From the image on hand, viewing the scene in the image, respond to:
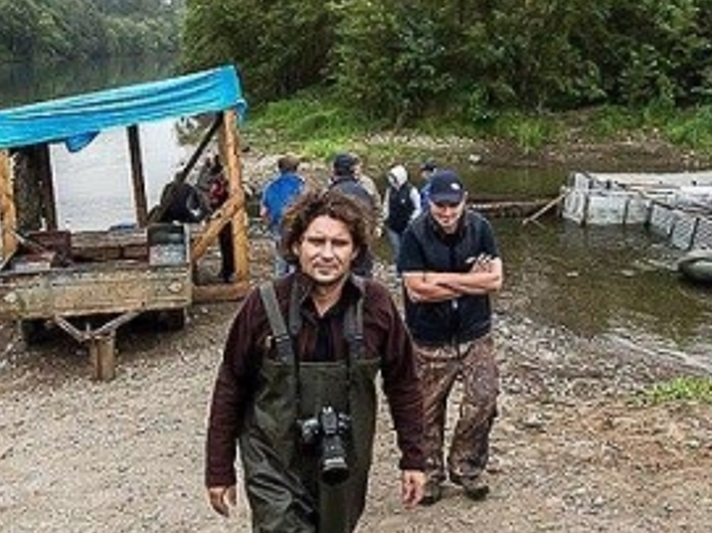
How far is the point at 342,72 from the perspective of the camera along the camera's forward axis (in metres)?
35.7

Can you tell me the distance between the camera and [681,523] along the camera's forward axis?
5373 millimetres

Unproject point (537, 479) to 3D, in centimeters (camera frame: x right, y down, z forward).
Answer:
(122, 140, 614)

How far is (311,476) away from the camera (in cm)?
354

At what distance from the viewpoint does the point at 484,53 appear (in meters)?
33.4

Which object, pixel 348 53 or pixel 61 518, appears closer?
pixel 61 518

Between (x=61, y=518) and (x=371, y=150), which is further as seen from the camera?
(x=371, y=150)

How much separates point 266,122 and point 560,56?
13.0 metres

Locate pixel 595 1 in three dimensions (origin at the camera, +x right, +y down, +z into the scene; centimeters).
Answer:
(890, -983, 3363)

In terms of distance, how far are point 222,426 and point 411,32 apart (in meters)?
32.0

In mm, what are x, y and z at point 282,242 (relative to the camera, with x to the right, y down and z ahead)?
(-272, -97, 3639)

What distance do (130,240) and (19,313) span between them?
8.75 ft

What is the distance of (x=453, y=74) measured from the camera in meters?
34.6

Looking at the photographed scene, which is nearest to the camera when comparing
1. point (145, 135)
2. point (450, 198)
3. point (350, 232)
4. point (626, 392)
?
point (350, 232)

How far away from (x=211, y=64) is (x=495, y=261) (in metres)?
41.5

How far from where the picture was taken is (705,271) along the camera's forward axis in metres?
14.5

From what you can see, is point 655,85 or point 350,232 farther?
point 655,85

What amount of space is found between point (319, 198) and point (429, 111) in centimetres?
3188

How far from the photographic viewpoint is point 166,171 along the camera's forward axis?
104 feet

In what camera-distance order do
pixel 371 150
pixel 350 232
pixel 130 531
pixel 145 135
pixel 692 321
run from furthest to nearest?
pixel 145 135 → pixel 371 150 → pixel 692 321 → pixel 130 531 → pixel 350 232

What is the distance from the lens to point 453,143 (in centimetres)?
3280

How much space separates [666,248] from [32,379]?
12159 mm

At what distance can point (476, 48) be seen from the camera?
1318 inches
